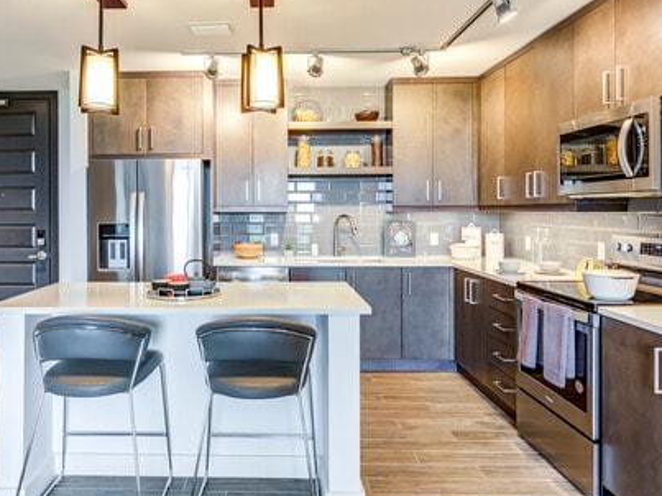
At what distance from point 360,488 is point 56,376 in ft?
4.50

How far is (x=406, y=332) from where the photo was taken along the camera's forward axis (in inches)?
180

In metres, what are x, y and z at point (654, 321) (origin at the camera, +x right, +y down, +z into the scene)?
(1.21, 0.27, 2.28)

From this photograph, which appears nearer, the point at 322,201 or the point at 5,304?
the point at 5,304

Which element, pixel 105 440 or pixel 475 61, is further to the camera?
pixel 475 61

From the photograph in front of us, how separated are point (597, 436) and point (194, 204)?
2.94 m

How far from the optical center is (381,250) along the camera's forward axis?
5092 mm

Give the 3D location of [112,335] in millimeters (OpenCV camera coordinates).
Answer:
(-880, 352, 2132)

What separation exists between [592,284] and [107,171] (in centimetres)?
335

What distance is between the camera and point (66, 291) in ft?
8.71

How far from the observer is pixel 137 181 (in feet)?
13.5

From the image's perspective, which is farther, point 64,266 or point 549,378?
point 64,266

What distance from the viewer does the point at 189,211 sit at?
416cm

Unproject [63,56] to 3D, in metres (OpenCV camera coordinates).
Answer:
(-1.96, -1.40, 3.74)

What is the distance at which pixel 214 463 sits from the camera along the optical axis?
2.69 m

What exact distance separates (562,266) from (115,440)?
3.21m

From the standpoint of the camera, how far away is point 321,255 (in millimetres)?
5028

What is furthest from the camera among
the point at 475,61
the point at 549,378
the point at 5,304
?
the point at 475,61

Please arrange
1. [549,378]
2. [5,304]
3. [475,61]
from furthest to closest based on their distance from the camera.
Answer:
[475,61], [549,378], [5,304]

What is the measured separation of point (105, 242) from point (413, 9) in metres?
2.77

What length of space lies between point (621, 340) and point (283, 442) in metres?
1.55

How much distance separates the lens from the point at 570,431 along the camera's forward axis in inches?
110

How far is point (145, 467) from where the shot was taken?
265 cm
